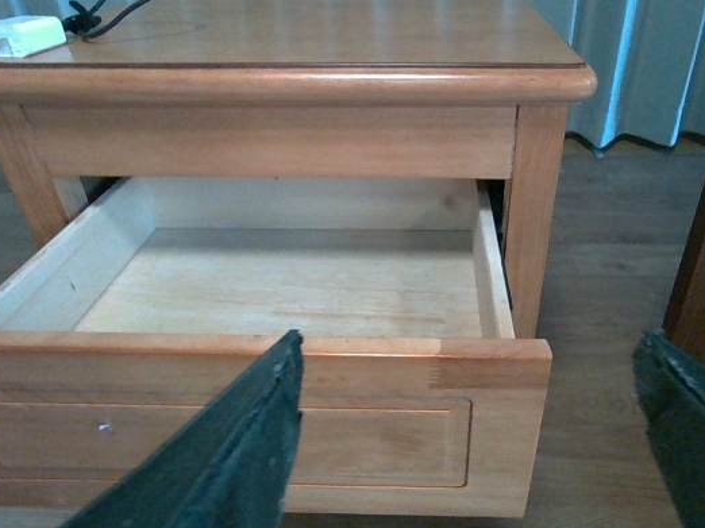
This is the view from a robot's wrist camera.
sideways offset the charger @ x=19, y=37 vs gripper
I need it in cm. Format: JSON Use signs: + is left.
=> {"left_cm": 29.9}
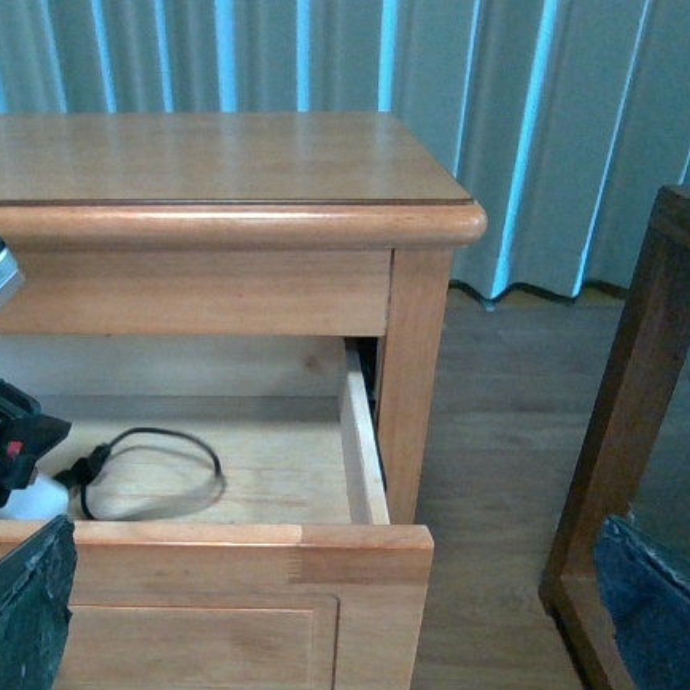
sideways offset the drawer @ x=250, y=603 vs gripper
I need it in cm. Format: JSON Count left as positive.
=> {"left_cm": 1.8}
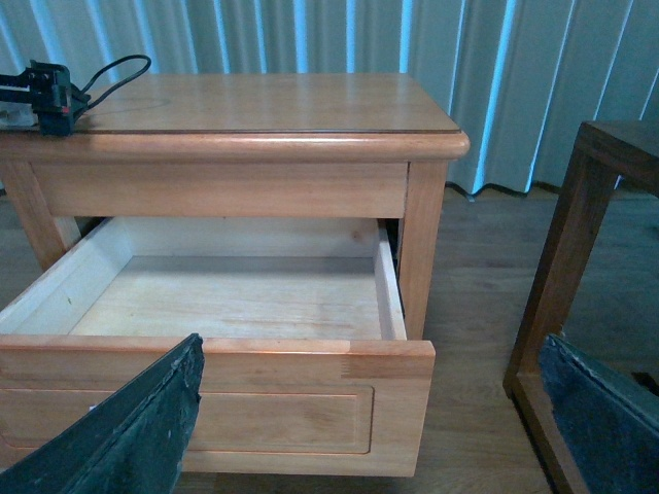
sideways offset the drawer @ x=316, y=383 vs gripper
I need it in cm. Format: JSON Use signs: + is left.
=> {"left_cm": 1.8}
